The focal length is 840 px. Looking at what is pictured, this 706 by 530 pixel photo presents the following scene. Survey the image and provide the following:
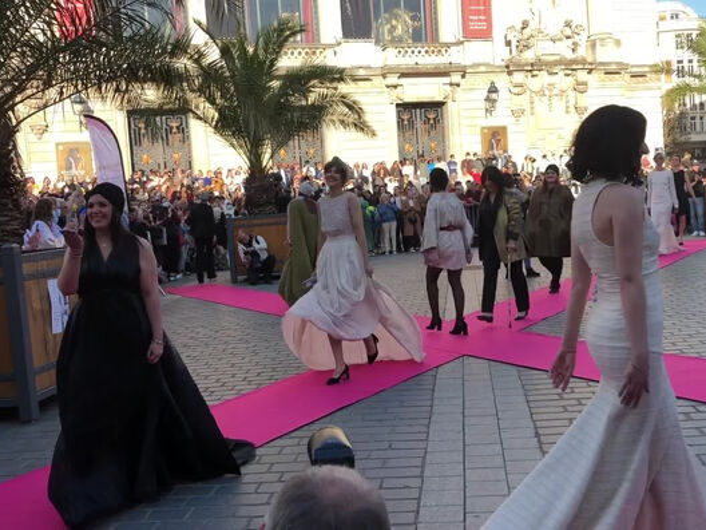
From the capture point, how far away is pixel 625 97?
38.8 m

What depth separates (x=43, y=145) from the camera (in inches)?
1205

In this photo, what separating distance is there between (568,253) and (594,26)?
3008 centimetres

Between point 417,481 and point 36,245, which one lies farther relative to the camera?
point 36,245

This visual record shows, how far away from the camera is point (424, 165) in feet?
106

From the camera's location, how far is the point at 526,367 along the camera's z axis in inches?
299

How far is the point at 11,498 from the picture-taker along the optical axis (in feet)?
16.4

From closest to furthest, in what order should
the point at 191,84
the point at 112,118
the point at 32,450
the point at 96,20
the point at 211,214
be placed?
the point at 32,450
the point at 96,20
the point at 191,84
the point at 211,214
the point at 112,118

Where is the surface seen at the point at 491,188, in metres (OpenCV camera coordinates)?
(1.64, -0.91, 9.98)

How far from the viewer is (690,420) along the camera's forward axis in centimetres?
560

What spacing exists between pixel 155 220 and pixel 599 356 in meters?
16.7

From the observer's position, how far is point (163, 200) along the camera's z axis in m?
22.1

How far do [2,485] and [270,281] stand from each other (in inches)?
473

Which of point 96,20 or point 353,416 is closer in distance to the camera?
point 353,416

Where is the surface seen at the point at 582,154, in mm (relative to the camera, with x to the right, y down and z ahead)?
(920, -442, 3375)

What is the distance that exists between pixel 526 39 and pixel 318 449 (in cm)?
3630

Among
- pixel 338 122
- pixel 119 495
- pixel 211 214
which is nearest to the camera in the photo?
pixel 119 495

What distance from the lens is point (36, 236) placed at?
10.2 metres

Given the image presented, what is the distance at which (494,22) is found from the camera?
3603 cm

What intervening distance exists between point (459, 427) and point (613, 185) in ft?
9.64

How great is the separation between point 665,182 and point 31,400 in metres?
11.5

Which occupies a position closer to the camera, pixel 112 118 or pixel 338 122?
pixel 338 122

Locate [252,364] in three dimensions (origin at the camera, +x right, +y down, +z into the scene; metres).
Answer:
(-1.04, 1.02, 8.65)
